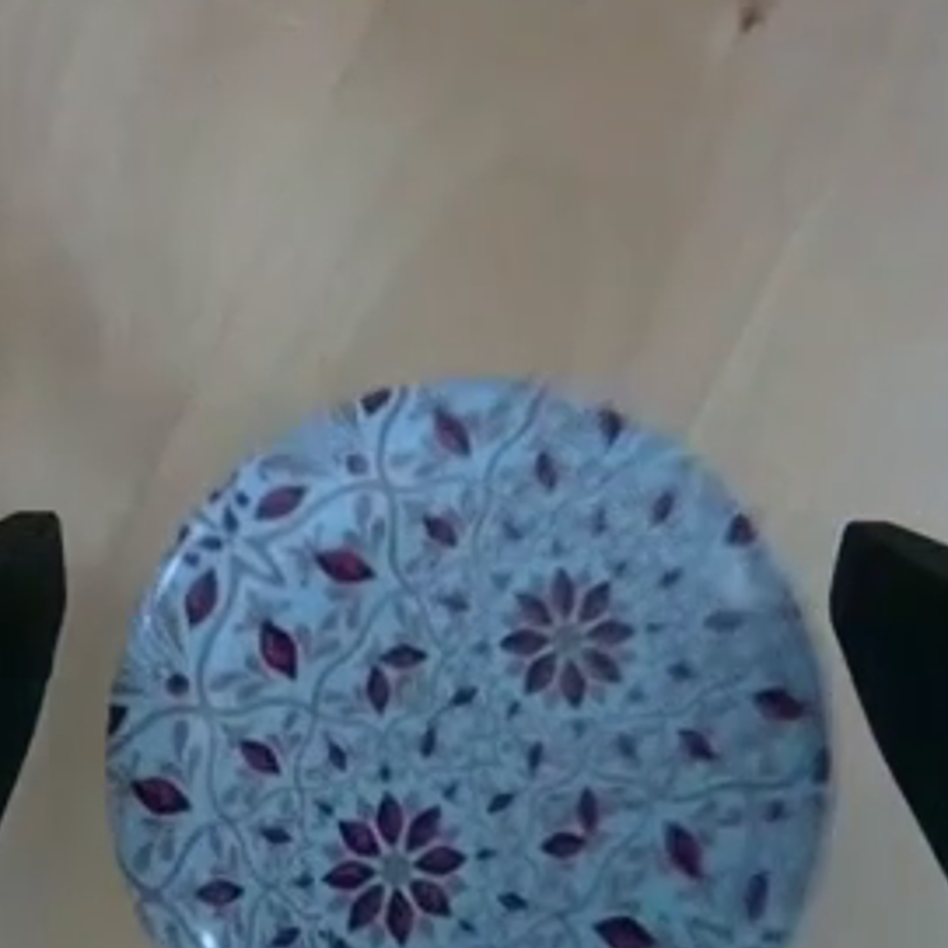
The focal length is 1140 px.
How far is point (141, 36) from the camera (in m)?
0.148
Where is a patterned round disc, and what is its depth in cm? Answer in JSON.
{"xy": [474, 690], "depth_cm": 9.4}
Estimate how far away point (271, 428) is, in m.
0.139
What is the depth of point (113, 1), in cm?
14.9
